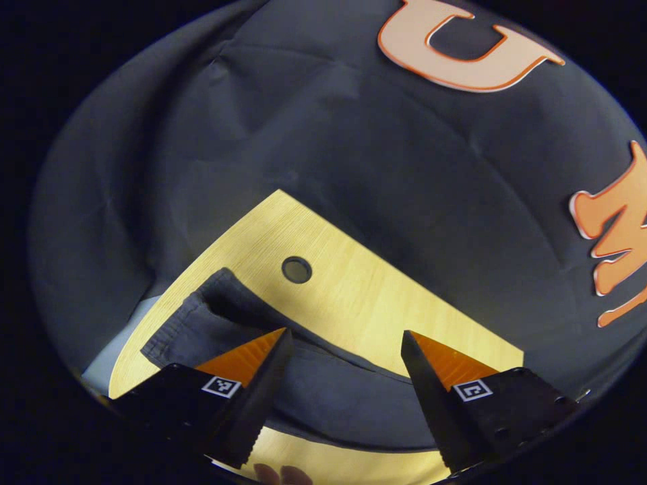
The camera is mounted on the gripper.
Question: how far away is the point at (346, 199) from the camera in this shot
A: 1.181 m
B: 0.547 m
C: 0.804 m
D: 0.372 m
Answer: B

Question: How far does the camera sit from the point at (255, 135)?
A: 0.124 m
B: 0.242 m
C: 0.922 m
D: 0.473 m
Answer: D

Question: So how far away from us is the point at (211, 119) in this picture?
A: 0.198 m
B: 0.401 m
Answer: B

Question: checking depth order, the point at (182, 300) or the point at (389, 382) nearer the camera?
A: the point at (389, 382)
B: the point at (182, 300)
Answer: B

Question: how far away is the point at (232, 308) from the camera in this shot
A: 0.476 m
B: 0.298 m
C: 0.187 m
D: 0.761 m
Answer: B

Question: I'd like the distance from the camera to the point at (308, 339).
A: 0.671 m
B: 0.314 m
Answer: B

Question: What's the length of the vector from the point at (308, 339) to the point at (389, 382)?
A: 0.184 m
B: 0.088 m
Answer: A

